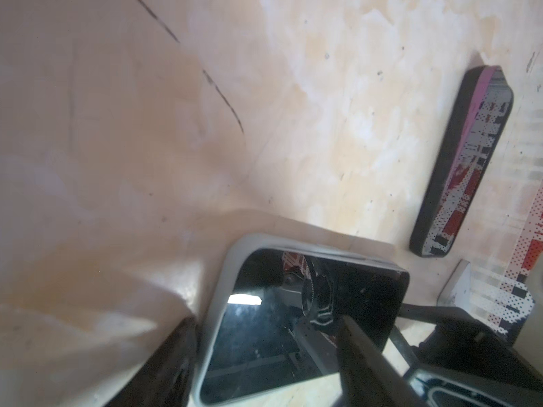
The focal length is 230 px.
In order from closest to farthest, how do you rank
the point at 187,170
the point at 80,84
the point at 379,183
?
1. the point at 80,84
2. the point at 187,170
3. the point at 379,183

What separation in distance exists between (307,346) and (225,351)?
4.7cm

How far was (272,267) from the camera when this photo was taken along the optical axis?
0.098 meters

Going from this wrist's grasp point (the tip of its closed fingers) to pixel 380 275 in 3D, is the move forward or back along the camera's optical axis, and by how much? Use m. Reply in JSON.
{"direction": "forward", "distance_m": 0.052}

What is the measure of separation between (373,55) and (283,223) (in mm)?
93

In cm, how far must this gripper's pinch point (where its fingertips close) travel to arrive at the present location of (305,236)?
4.8

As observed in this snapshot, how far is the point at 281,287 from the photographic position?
0.336 ft

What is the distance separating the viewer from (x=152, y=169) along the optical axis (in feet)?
0.242

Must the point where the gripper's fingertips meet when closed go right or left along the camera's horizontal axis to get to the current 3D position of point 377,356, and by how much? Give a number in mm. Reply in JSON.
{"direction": "right", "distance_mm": 36}

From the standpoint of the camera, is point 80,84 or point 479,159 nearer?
point 80,84

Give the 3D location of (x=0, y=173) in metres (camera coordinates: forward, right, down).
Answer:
(0.055, -0.067, -0.007)

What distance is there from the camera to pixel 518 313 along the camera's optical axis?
1.763 feet

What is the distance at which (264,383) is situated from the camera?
10.9 centimetres

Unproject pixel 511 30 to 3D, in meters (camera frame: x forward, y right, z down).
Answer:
(0.212, 0.219, -0.149)

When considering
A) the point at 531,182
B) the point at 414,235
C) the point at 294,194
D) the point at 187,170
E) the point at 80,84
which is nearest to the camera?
the point at 80,84

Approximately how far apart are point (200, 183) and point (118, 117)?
0.101ft

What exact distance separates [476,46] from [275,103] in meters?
0.196

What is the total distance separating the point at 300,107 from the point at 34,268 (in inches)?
4.10

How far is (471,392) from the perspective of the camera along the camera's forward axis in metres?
0.131

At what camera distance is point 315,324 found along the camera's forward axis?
0.120 meters

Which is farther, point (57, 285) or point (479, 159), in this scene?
point (479, 159)

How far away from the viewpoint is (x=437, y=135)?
17.9cm

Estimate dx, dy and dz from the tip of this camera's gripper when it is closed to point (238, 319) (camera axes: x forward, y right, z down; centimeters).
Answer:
(0.0, -1.1, -0.6)

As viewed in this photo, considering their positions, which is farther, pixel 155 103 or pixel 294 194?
pixel 294 194

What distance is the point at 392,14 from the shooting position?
4.70 inches

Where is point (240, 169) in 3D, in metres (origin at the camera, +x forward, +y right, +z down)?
(0.092, -0.012, -0.013)
